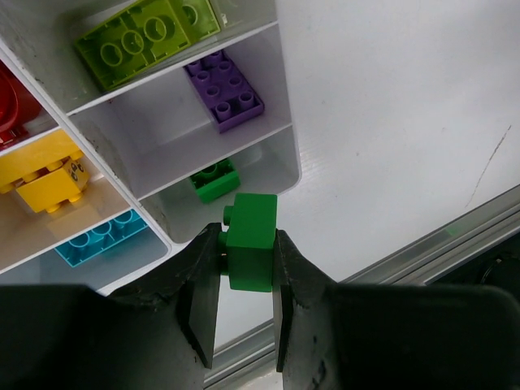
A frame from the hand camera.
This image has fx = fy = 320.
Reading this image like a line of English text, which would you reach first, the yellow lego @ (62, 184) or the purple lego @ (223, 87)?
the yellow lego

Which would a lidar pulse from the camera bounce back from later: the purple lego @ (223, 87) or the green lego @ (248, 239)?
the purple lego

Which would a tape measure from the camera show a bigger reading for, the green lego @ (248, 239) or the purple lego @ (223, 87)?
the purple lego

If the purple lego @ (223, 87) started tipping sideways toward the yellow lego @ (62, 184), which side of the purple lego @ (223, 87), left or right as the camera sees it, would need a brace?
left

